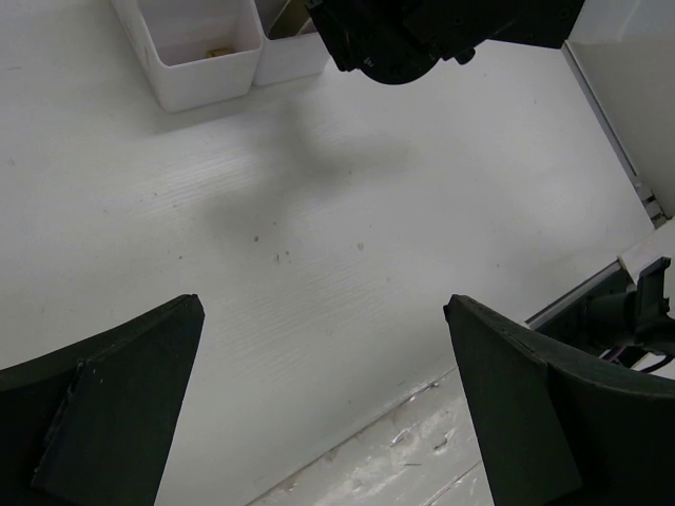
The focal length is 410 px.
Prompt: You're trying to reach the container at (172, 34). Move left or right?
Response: Left.

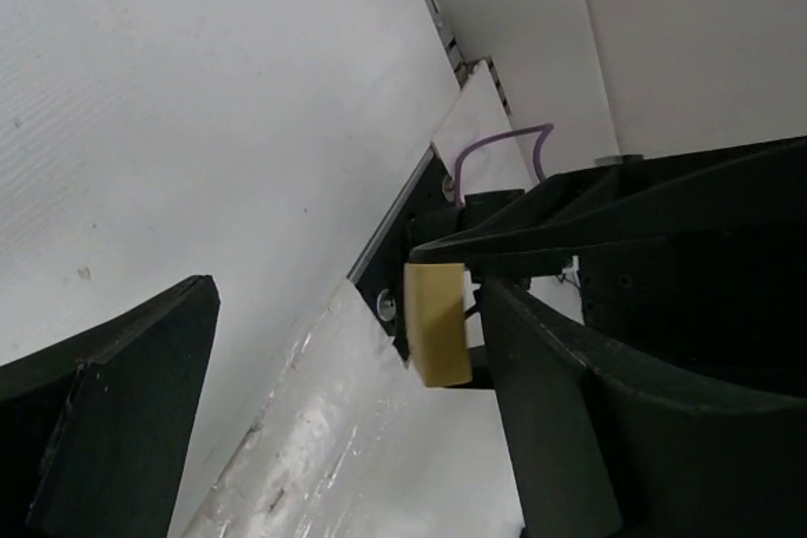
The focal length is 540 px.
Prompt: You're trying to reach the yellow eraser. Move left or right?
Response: Right.

